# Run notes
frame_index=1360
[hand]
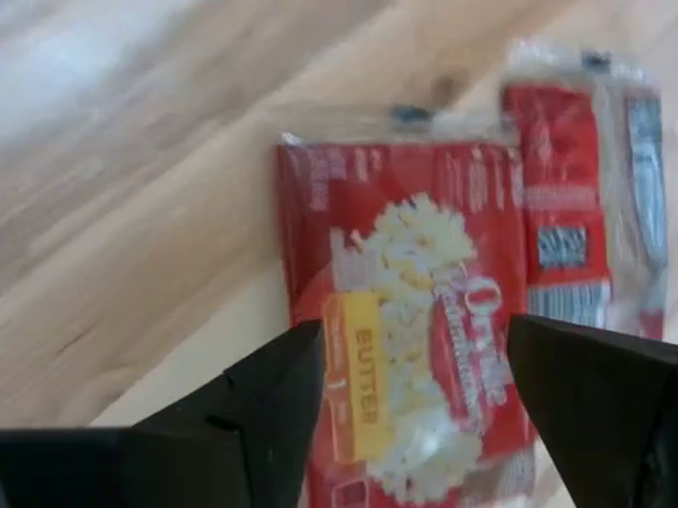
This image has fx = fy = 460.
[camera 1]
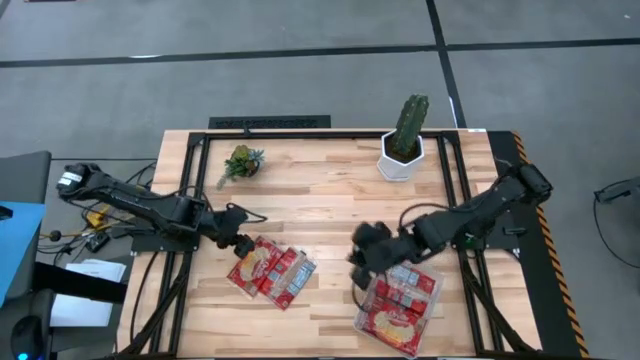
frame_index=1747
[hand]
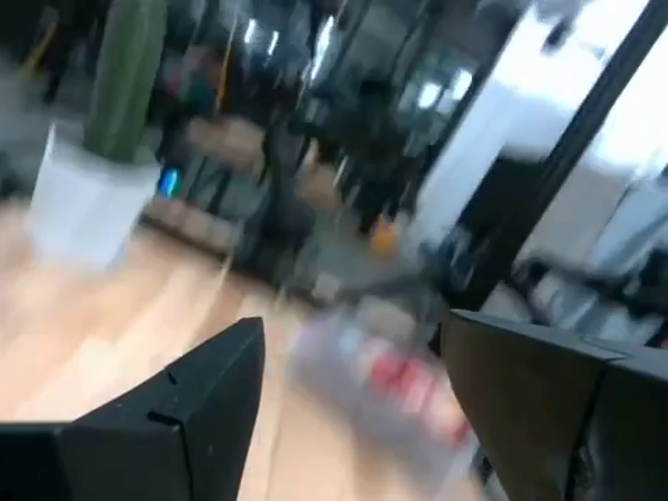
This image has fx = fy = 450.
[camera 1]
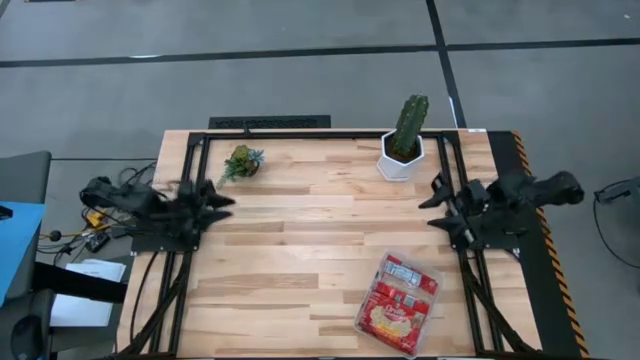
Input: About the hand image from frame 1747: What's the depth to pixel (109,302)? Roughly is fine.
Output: 55 cm
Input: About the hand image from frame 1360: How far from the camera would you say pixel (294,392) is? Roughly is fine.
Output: 8 cm
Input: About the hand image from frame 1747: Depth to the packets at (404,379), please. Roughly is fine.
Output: 66 cm
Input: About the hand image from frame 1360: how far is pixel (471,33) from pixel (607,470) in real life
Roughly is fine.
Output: 16 cm
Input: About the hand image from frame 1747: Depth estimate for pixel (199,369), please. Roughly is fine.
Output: 7 cm
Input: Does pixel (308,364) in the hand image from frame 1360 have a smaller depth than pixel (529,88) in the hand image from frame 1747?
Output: Yes
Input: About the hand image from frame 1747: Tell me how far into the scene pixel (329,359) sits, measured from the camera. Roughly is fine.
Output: 60 cm
